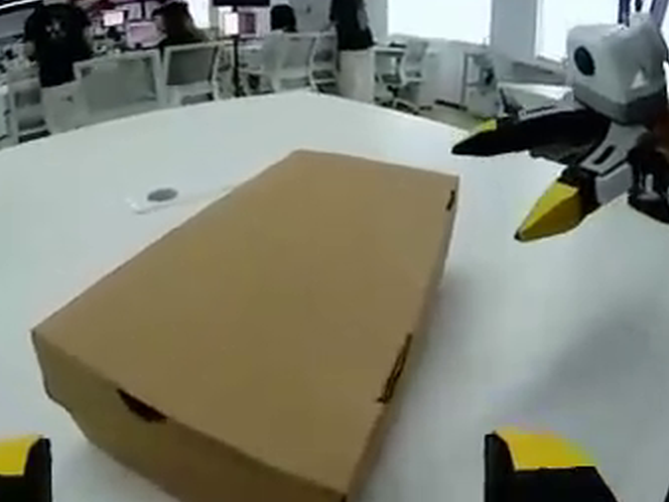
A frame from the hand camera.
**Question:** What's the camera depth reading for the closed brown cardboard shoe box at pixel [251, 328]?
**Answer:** ~17.4 cm

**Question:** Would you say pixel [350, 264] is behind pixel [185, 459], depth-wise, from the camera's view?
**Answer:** yes

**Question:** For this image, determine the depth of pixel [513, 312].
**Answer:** ~34.0 cm

